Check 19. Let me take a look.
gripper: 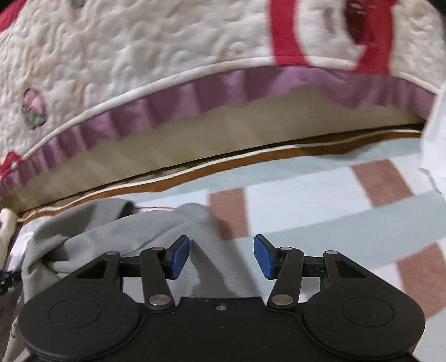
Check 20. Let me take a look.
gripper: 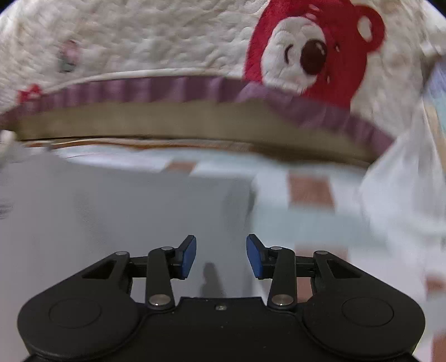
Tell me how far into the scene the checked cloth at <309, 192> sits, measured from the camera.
279 mm
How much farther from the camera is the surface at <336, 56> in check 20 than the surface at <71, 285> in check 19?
166 mm
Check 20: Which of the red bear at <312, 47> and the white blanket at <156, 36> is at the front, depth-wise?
The red bear
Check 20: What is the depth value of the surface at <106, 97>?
323 mm
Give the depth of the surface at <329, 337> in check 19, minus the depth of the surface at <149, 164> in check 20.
-291 mm
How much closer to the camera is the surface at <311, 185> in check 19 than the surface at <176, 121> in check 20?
132 mm
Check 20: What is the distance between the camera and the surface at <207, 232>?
234 mm
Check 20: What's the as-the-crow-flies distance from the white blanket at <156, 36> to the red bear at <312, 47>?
231 mm
